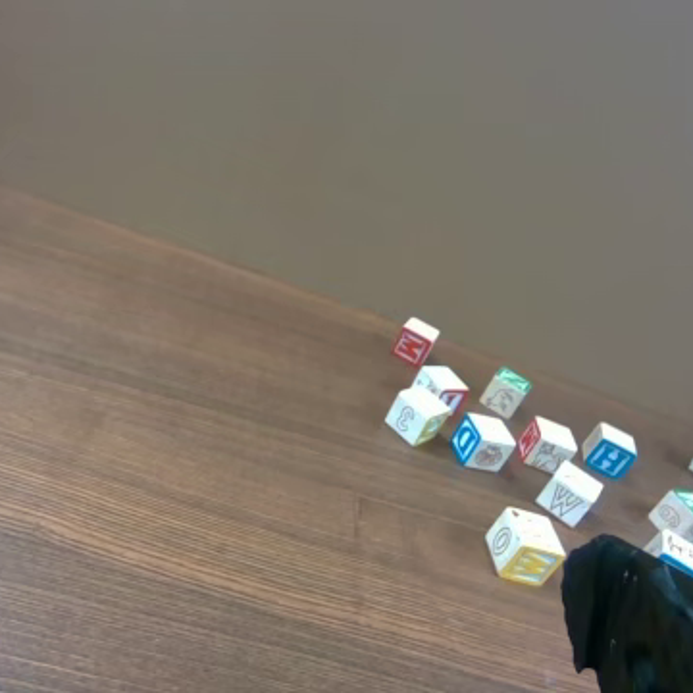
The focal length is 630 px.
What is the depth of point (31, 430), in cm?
34.4
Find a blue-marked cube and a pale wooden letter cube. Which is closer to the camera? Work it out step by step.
Blue-marked cube: pixel (611, 453), depth ~ 50.7 cm
Pale wooden letter cube: pixel (524, 547), depth ~ 35.9 cm
Depths: 35.9 < 50.7
Closer: pale wooden letter cube
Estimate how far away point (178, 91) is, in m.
0.55
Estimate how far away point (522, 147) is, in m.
0.55
